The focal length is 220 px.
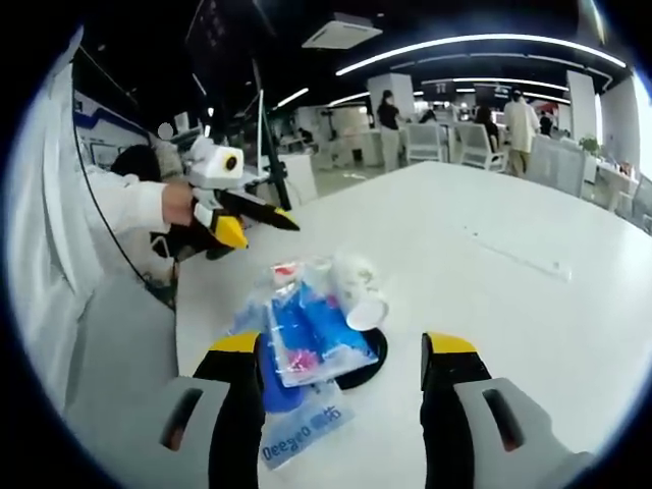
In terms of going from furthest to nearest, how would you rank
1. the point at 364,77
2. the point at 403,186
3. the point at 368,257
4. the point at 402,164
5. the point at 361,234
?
the point at 364,77 > the point at 402,164 > the point at 403,186 > the point at 361,234 > the point at 368,257

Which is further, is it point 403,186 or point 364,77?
point 364,77

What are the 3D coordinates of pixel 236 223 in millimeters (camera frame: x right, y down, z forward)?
(-115, -17, 230)

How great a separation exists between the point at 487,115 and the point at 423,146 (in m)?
1.029

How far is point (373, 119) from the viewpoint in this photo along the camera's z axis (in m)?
4.627

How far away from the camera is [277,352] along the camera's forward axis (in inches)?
7.75

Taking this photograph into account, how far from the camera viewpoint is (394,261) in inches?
14.80

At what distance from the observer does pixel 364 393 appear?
18.5 cm

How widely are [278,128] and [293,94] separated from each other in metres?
1.029

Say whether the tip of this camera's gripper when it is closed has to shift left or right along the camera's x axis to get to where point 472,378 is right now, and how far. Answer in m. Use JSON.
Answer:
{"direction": "right", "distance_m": 0.036}

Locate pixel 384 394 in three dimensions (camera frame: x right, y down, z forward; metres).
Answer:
(0.050, 0.164, 0.179)

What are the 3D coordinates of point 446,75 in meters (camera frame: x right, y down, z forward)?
(2.627, -3.888, 3.560)

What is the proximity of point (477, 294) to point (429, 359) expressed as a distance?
0.822ft

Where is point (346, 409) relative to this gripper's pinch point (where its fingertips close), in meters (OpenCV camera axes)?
(-0.003, 0.095, 0.018)

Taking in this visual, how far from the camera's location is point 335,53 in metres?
3.324

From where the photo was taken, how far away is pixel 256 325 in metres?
0.259

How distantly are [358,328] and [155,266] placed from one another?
88.8 centimetres

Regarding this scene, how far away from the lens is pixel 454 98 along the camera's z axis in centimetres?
237.0

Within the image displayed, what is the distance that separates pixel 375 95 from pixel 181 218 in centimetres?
568.2

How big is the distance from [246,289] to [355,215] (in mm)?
336

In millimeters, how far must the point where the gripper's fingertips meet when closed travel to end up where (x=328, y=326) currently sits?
92

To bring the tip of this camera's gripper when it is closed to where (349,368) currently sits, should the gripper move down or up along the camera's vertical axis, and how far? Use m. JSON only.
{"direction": "down", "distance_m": 0.074}

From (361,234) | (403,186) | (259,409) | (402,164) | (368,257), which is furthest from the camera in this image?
(402,164)

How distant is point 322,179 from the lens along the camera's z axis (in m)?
4.051

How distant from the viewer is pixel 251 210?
298 millimetres

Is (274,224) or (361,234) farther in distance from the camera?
(361,234)

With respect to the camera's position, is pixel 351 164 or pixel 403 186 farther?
pixel 351 164
